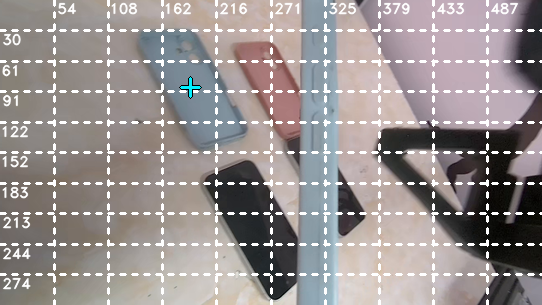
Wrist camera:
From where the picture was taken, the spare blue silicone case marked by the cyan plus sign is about 34 centimetres away.
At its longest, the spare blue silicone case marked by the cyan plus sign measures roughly 15 centimetres.
